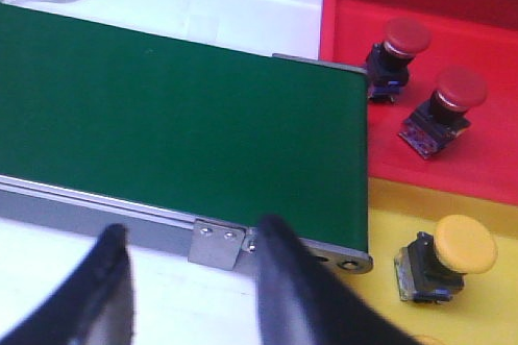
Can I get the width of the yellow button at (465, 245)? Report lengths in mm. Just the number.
37
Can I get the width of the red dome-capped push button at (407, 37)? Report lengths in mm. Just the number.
37
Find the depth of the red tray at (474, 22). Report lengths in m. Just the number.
0.543
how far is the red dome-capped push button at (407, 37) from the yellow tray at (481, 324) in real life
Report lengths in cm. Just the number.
22.1
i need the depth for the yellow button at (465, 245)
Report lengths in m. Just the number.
0.319
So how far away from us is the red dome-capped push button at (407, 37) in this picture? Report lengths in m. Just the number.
0.419
